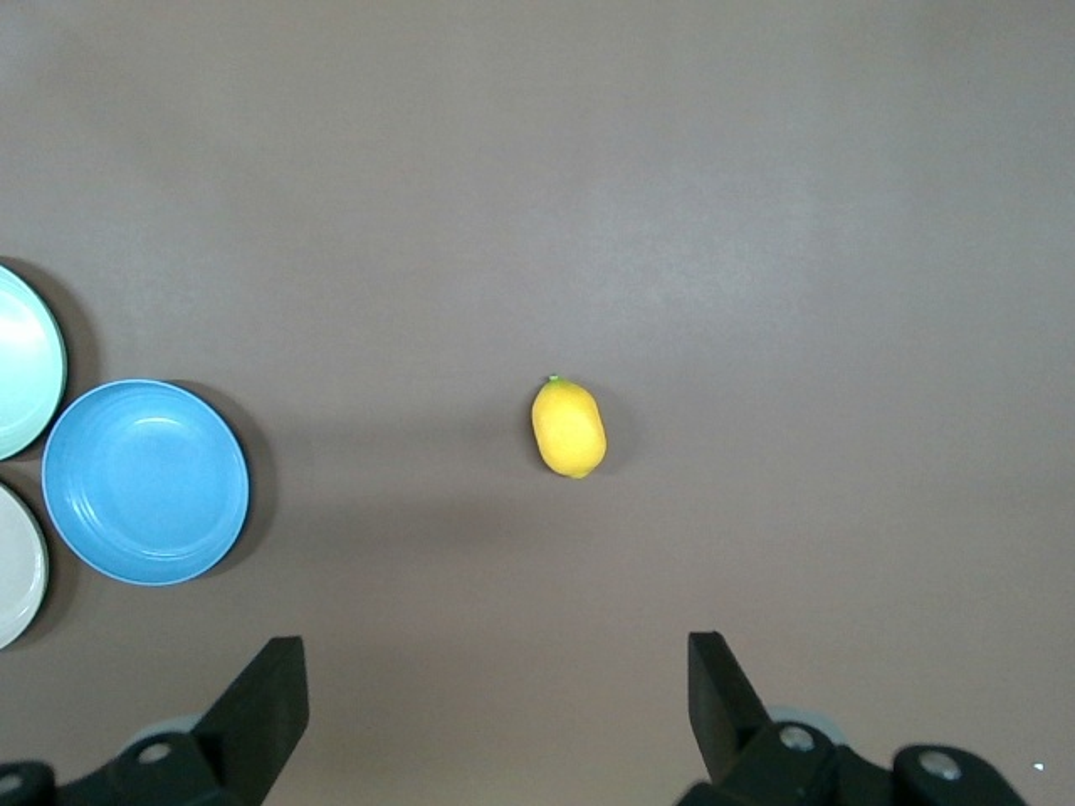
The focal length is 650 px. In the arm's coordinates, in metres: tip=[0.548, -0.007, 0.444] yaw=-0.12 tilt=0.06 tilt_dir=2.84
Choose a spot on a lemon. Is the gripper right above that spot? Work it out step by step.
Lemon: pixel (565, 415)
Going straight down, the gripper lands at: (552, 428)
Offset right in the image ≈ 0.011 m
Offset up in the image ≈ 0.011 m
Image right, in the arm's axes = (cos(yaw), sin(yaw)) = (cos(-0.12), sin(-0.12)) = (0.993, -0.120)
Image up, in the arm's axes = (-sin(yaw), cos(yaw)) = (0.120, 0.993)
Move = offset right × image right + offset up × image up = 0.011 × (0.993, -0.120) + 0.011 × (0.120, 0.993) = (0.012, 0.010) m
New position = tip + move = (0.548, -0.007) + (0.012, 0.010) = (0.560, 0.003) m
Distance to move = √(0.012² + 0.010²) = 0.016 m
Lined up (within 0.02 m)? 0.016 < 0.02, so yes
